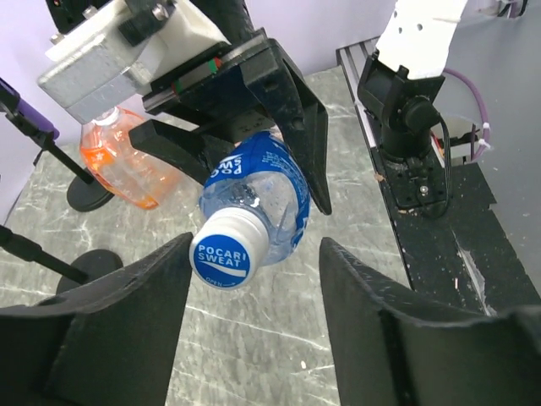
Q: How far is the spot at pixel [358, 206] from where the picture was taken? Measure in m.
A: Roughly 0.454m.
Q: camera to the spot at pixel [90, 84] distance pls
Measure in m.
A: That's 0.129m.
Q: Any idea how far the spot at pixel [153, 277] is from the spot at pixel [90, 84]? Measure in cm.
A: Roughly 8.2cm in a straight line.
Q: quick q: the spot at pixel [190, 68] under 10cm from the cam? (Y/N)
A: N
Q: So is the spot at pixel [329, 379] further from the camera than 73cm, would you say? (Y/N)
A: N
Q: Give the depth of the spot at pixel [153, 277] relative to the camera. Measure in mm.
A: About 102mm.
